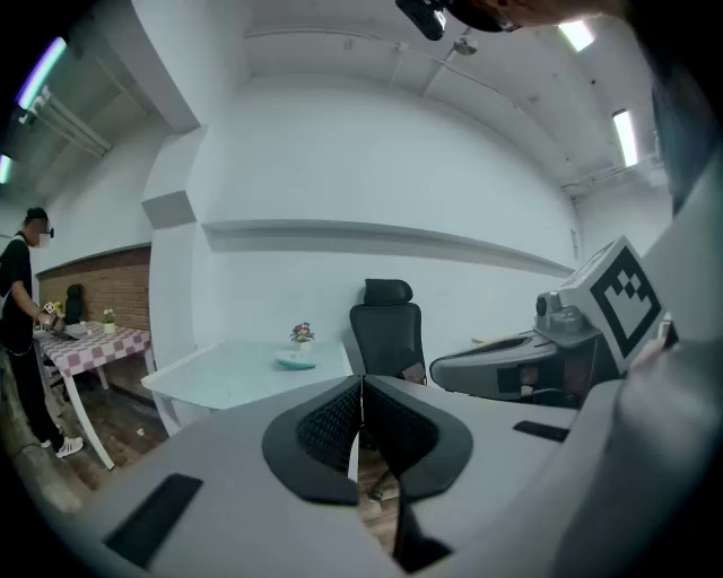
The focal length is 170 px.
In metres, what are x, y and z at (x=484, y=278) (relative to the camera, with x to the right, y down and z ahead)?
(1.175, -0.108, 1.425)

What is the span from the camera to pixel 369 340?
967mm

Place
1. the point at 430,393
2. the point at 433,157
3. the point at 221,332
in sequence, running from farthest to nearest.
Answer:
1. the point at 433,157
2. the point at 221,332
3. the point at 430,393

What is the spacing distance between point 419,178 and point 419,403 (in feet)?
4.571

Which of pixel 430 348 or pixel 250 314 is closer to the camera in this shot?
pixel 250 314

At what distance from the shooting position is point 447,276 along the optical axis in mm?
1320

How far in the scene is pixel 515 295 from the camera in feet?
5.107

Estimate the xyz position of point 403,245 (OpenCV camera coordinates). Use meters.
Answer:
(0.319, -0.331, 1.233)

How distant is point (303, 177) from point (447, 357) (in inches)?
45.79

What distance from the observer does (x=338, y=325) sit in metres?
1.112

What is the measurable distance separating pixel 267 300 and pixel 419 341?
1.049m

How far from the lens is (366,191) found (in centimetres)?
99.6

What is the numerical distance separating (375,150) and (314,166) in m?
0.456

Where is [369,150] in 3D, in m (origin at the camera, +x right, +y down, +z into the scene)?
(0.061, -0.979, 1.002)

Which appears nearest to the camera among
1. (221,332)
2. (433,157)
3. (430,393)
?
(430,393)

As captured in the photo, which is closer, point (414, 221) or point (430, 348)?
point (414, 221)

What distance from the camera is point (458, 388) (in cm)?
11.5

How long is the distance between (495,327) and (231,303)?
7.546 feet

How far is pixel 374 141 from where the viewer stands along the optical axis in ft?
3.313

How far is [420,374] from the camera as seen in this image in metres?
0.978

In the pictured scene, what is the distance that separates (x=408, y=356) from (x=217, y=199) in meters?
1.568

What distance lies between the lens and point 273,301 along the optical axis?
102.4 centimetres

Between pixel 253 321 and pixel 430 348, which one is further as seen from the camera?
pixel 430 348
